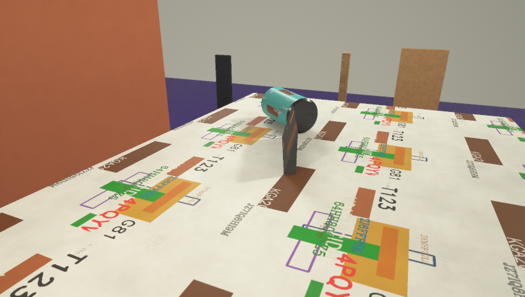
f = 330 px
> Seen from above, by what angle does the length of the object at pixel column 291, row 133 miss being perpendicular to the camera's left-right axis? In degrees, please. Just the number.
2
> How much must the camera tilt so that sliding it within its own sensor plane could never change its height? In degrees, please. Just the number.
69
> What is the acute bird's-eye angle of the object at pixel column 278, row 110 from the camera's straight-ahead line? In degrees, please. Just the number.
24
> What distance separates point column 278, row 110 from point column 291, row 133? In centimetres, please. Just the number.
15
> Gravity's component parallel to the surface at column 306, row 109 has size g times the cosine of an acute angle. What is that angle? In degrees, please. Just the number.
0
